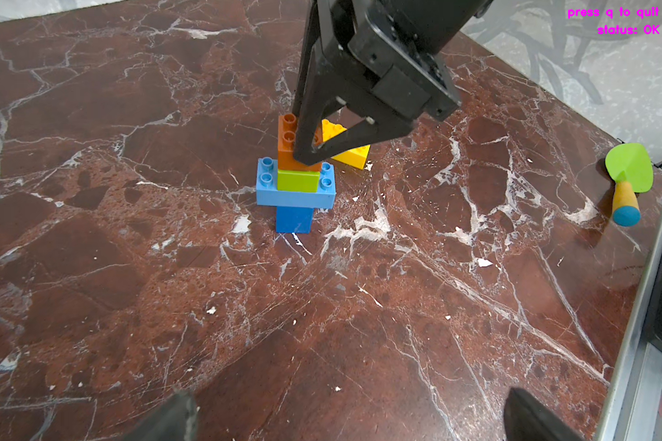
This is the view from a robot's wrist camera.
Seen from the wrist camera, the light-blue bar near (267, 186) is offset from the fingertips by 7 cm left.
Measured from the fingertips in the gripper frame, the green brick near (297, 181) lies 4 cm left, 1 cm up and 16 cm forward.
